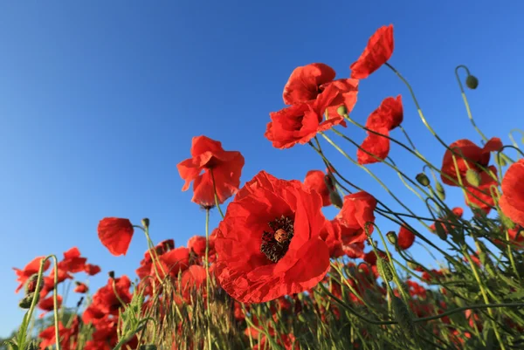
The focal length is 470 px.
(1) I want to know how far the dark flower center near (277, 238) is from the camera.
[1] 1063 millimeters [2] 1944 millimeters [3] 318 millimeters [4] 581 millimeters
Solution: [3]
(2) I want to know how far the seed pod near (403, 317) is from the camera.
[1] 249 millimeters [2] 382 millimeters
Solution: [1]
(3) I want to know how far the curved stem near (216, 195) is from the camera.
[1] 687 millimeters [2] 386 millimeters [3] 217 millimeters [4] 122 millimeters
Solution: [2]
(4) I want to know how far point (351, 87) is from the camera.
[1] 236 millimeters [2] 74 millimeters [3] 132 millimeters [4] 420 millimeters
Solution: [4]
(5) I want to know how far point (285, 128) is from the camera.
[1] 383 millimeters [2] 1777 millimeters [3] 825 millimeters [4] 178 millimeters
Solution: [1]
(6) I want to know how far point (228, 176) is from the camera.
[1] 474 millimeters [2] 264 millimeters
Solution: [1]
